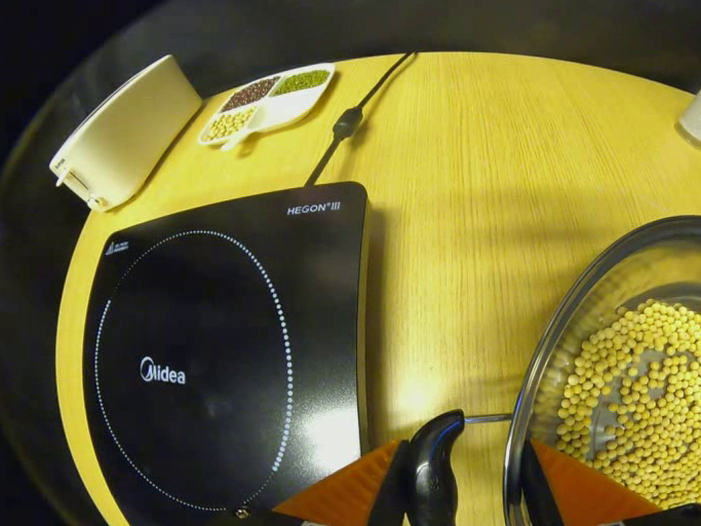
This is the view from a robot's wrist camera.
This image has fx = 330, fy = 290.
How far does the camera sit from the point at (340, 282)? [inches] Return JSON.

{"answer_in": 7}

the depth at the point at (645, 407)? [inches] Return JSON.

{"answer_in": 5}

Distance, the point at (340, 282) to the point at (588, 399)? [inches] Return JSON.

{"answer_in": 6}

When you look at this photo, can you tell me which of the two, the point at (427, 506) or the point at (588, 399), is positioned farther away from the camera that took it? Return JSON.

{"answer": "point at (588, 399)"}

